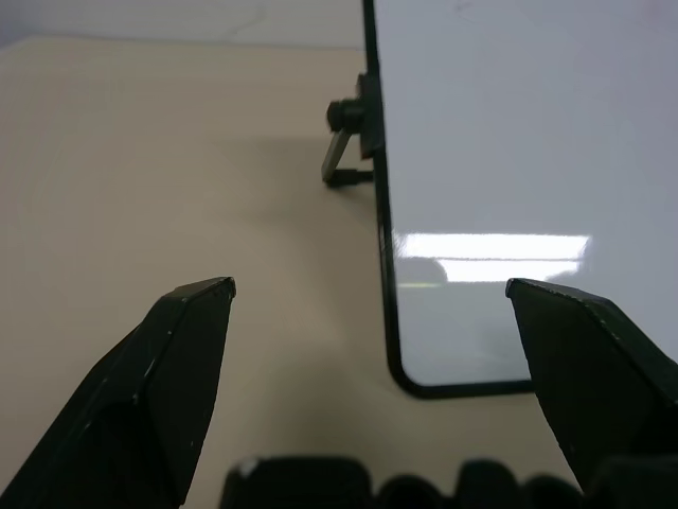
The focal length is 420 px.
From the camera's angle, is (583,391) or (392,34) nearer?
(583,391)

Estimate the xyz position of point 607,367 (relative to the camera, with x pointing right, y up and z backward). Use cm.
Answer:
(4.5, -1.9, -6.8)

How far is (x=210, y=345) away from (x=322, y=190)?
0.594ft

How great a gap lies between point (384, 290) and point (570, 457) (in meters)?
0.076

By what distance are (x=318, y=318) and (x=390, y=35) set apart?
0.120 m

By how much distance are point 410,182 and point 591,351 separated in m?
0.095

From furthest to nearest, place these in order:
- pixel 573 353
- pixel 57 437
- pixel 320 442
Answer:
pixel 320 442
pixel 573 353
pixel 57 437

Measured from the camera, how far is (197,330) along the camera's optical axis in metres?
0.078

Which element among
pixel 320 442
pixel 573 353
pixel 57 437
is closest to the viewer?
pixel 57 437

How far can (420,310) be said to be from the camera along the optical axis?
139 mm

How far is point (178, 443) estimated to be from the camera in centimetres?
6.8

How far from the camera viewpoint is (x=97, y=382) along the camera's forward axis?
0.061 metres

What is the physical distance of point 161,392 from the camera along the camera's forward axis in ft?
0.207

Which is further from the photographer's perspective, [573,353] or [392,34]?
[392,34]

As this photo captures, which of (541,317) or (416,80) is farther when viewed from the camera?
(416,80)

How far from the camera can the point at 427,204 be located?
153 mm

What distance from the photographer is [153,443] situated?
0.062 meters

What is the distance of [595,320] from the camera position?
7.2 centimetres

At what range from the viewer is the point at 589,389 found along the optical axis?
0.238 ft

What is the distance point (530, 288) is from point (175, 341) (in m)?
0.076

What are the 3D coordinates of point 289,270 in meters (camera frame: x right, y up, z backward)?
(-0.023, -0.007, -0.196)

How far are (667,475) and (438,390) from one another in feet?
0.275

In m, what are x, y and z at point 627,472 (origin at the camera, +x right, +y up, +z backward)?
(0.034, -0.026, -0.049)
